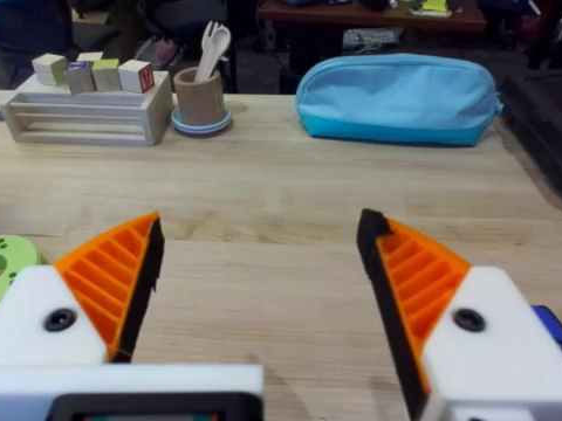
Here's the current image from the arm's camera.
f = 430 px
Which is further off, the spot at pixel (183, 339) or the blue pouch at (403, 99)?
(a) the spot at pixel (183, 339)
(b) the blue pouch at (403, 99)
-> (b) the blue pouch at (403, 99)
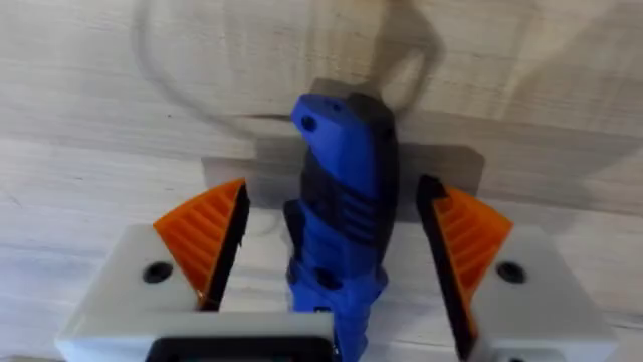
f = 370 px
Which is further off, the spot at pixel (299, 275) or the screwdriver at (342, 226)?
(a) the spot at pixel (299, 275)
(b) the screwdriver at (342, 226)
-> (a) the spot at pixel (299, 275)
